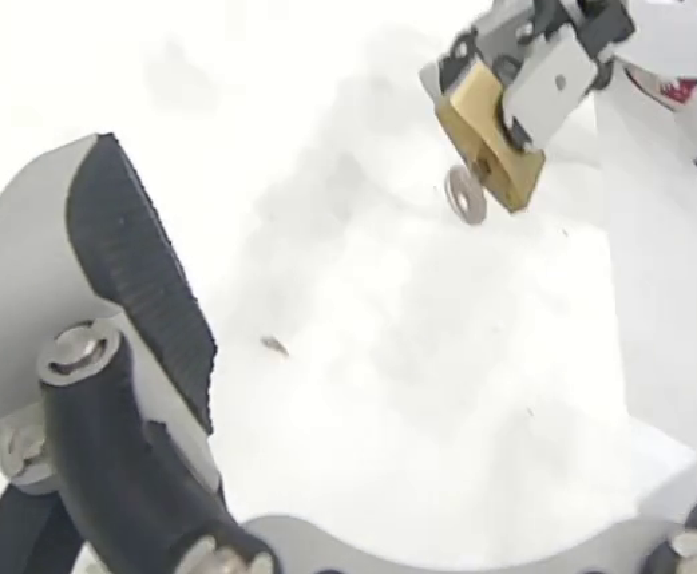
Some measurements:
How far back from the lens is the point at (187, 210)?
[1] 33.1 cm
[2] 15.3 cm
[1]
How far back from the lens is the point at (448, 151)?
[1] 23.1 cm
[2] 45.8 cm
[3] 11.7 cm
[2]
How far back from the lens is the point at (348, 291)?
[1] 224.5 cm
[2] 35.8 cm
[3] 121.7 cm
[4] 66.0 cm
[2]
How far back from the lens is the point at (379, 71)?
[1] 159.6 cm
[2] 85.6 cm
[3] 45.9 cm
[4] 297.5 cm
[3]
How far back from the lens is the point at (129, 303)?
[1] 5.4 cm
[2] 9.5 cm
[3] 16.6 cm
[2]
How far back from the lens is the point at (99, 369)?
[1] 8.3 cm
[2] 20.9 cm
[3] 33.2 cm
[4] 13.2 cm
[1]
